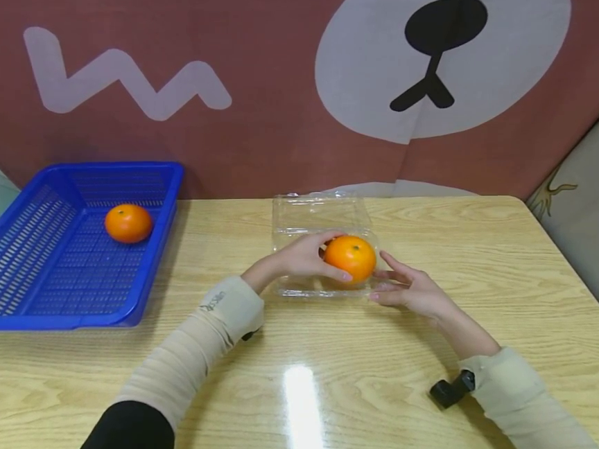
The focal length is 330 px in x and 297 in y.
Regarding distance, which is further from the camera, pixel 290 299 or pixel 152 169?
pixel 152 169

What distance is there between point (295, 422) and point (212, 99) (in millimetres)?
501

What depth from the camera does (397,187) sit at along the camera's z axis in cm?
66.1

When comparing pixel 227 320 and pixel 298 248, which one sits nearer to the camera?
pixel 227 320

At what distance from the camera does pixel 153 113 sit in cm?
50.3

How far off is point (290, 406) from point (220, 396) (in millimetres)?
91

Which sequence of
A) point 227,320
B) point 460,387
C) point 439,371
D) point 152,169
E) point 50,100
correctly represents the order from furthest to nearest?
1. point 152,169
2. point 50,100
3. point 439,371
4. point 460,387
5. point 227,320

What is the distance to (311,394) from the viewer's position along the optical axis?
0.416 meters

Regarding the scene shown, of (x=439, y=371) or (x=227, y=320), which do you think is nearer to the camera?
(x=227, y=320)

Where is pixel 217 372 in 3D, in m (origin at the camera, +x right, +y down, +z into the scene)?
(-0.111, 0.223, 0.438)

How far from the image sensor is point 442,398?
40.0 cm

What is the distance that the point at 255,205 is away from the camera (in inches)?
26.34

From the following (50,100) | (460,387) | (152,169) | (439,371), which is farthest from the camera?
(152,169)

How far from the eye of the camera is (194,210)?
660 mm

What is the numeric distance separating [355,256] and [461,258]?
23.3cm

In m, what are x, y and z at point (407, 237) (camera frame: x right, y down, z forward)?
(0.197, 0.027, 0.611)

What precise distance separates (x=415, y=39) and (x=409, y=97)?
0.288 ft

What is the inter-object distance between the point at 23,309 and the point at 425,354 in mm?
610

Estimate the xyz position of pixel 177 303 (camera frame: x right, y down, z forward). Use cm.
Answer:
(-19.5, 14.0, 51.3)

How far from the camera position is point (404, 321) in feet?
1.631

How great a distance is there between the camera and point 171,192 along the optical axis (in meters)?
0.534

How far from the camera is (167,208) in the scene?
1.700ft

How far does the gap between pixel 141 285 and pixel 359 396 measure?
319 millimetres
